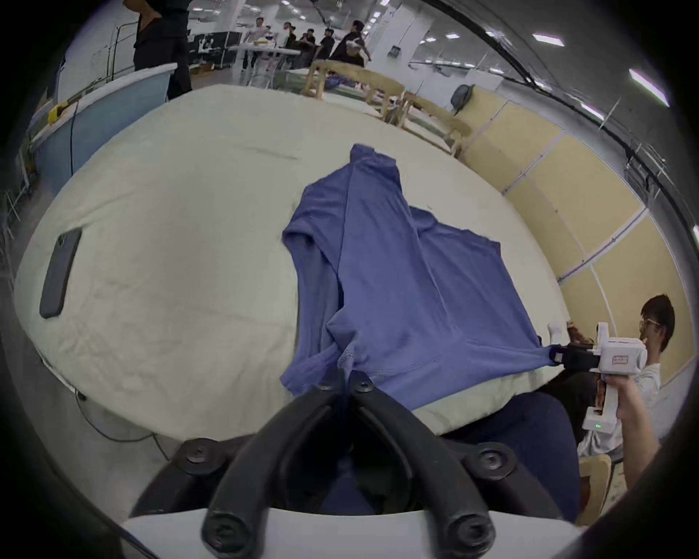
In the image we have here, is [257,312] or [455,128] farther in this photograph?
[455,128]

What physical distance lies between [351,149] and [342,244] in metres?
0.355

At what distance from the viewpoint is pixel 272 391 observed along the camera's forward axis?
0.171 m

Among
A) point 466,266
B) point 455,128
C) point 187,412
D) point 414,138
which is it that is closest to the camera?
point 187,412

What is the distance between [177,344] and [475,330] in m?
0.397

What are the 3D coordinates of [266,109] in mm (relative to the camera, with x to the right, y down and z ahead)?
(-267, -552, 481)

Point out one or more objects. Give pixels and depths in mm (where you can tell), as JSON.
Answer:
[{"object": "dark phone", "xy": [60, 272]}, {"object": "shirt", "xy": [396, 287], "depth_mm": 264}, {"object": "person", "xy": [650, 339]}]

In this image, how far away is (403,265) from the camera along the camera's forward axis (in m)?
0.293

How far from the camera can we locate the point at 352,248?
0.896ft

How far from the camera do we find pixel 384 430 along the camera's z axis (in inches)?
2.45

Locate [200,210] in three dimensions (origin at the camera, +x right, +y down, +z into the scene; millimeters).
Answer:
(-211, -99, 233)

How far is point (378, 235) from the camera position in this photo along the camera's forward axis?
309 mm

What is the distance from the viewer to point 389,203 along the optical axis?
364 millimetres

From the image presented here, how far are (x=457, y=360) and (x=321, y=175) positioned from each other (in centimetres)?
39.0

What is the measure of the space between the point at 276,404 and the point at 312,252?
0.182 meters

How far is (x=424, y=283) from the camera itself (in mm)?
288

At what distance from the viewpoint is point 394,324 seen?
0.233 m

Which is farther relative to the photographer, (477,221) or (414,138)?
(414,138)
